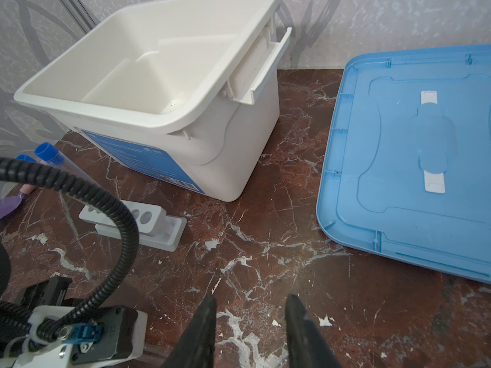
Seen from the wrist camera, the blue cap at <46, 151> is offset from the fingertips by 192 millimetres left.
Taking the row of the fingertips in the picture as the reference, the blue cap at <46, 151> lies above it.
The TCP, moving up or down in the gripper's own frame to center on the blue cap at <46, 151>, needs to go 22 millimetres up.
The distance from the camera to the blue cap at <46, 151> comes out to 204 millimetres.
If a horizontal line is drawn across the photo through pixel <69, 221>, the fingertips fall below it.
